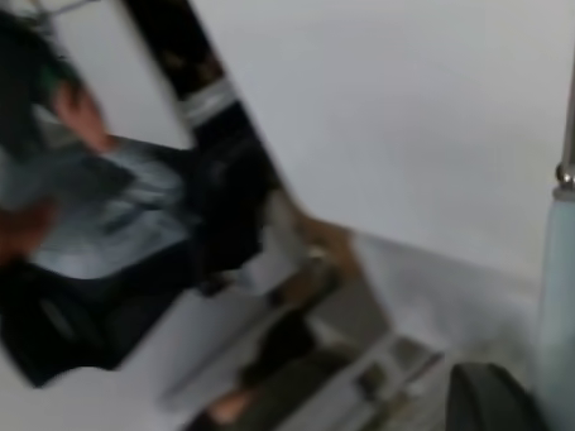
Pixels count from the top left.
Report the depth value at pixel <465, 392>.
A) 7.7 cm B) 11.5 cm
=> B
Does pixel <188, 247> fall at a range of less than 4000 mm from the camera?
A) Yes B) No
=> A
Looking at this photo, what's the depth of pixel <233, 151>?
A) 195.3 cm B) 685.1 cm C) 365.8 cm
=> A
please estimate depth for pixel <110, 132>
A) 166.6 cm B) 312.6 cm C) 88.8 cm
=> A
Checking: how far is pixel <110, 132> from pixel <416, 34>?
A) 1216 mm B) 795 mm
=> A
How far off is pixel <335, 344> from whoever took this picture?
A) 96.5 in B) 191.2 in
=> A
